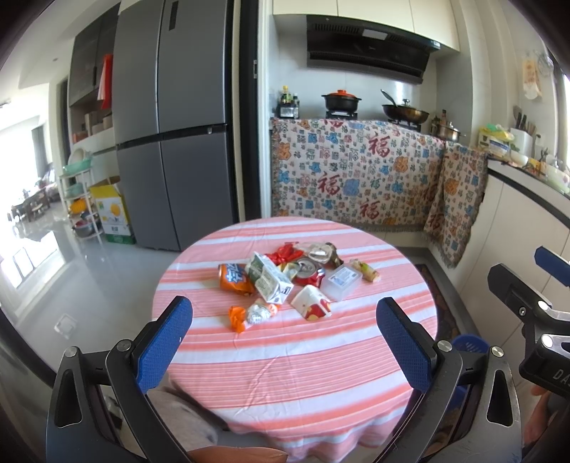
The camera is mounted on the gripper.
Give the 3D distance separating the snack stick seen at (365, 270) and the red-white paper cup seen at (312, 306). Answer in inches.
Somewhere around 6.7 in.
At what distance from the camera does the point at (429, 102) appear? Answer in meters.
Approximately 1.265 m.
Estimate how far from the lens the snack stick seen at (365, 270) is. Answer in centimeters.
It's about 49.5 cm away.
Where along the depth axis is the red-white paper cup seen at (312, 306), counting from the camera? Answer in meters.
About 0.417 m from the camera.
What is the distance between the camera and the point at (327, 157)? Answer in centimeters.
Its depth is about 101.5 cm.
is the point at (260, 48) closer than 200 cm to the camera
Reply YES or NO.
YES.
